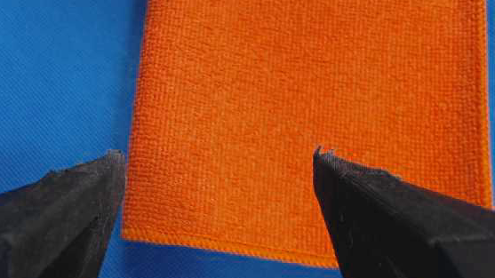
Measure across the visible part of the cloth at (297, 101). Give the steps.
Actual size: about 14.8 cm
Endpoints: (135, 101), (486, 101)
Size in pixels = 486 - 135 = 351 px
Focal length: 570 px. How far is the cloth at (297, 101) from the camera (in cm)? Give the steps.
Depth = focal length * actual size / size in pixels = 570 * 14.8 / 351 = 24.0 cm
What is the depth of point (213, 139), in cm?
22.9
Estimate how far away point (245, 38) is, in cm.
24.2
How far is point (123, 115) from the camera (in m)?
0.238
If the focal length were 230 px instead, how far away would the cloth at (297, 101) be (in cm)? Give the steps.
Depth = focal length * actual size / size in pixels = 230 * 14.8 / 351 = 9.7 cm
